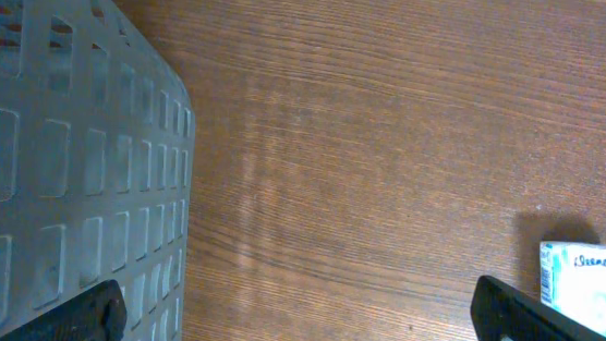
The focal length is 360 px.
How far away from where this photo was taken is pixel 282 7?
1.029 feet

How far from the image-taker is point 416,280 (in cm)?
29.4

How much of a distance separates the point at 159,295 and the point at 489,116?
0.29m

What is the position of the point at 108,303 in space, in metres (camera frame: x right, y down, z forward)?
(-0.049, 0.034, 0.089)

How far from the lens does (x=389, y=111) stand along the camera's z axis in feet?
0.99

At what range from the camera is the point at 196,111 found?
31.7 cm

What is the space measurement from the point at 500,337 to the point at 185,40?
32.4 cm

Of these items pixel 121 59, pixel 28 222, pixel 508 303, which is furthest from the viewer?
pixel 121 59

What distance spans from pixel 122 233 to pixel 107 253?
16 millimetres

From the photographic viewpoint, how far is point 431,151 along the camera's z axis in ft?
0.98

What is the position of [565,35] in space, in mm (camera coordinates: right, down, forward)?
(217, -112, 291)

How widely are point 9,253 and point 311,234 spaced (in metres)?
0.23

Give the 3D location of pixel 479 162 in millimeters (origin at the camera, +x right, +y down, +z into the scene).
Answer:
(146, -6, 294)

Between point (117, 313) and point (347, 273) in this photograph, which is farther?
point (347, 273)

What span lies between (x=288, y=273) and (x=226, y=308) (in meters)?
0.06

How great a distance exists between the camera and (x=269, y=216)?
1.008ft

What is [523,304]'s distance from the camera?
0.248ft

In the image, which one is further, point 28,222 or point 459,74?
point 459,74

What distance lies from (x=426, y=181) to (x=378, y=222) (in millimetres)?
53

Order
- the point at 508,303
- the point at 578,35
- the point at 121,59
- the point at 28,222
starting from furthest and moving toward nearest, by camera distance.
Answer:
the point at 578,35 > the point at 121,59 > the point at 28,222 > the point at 508,303

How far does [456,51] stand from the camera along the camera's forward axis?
29.9cm

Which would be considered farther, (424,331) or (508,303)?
(424,331)

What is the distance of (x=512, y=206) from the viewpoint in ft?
0.95
